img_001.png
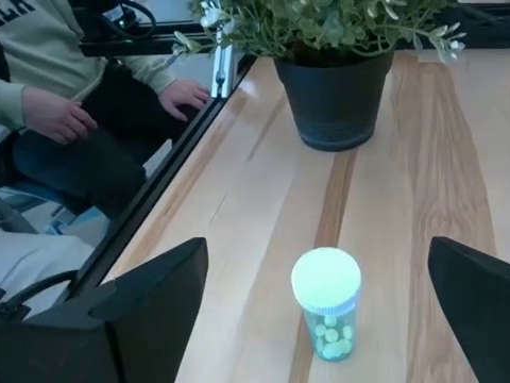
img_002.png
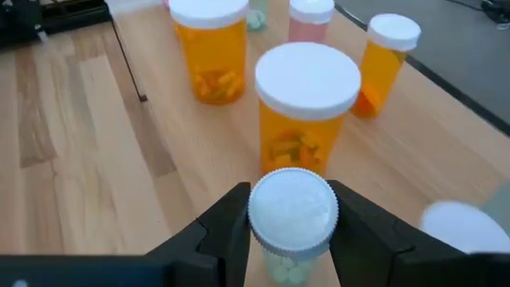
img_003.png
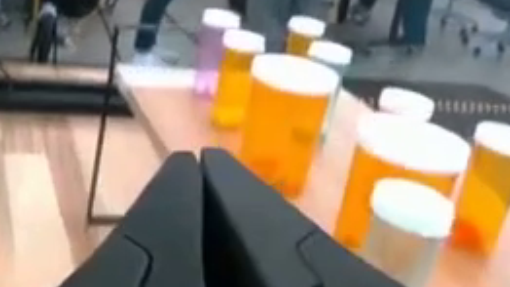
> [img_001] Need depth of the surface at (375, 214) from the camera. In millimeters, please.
219 mm
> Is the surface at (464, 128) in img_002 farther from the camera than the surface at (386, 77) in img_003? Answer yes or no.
No
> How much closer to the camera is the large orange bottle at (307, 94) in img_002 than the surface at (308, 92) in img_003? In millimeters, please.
204 mm
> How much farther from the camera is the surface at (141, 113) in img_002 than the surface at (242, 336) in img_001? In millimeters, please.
228 mm
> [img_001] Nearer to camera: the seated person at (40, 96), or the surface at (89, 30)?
The surface at (89, 30)
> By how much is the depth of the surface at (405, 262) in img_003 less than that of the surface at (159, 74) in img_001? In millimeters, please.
759 mm
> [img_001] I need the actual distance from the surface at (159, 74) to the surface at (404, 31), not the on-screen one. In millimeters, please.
919 mm
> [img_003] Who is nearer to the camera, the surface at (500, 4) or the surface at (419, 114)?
The surface at (419, 114)
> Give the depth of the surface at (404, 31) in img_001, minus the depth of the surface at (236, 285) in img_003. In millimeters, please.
95 mm
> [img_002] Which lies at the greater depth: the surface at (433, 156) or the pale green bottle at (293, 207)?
The surface at (433, 156)
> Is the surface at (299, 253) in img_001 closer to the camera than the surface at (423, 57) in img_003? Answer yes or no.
Yes
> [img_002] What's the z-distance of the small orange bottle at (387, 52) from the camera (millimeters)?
165 mm
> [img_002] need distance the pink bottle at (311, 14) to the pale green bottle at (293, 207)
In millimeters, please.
128 mm
